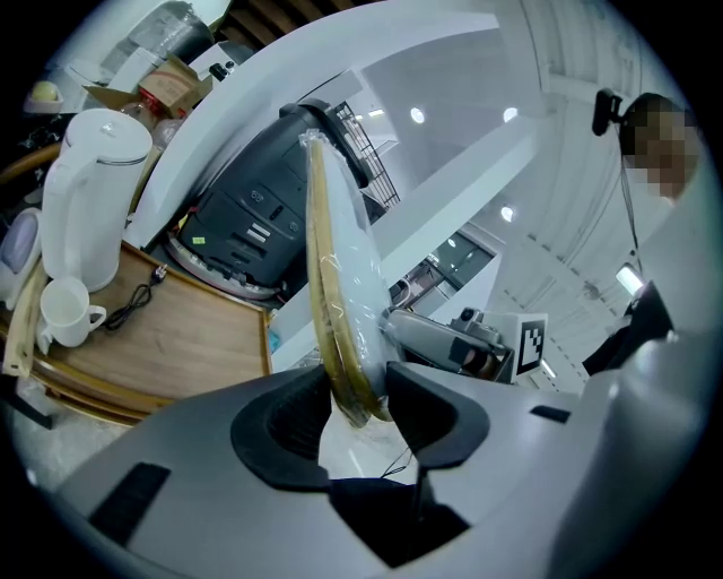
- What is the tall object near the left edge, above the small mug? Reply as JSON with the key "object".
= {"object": "white electric kettle"}
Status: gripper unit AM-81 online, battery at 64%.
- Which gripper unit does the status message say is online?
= The gripper unit online is AM-81.
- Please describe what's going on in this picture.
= A gripper with black fingers holds a plastic-wrapped item in a bright indoor space, with a wooden surface holding household items on the left and a person with a blurred face on the right.
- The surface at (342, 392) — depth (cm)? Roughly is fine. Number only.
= 8
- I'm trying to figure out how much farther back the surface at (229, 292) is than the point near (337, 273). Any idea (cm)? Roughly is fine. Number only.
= 70
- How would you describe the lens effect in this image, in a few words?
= Strong fisheye distortion with dark corners
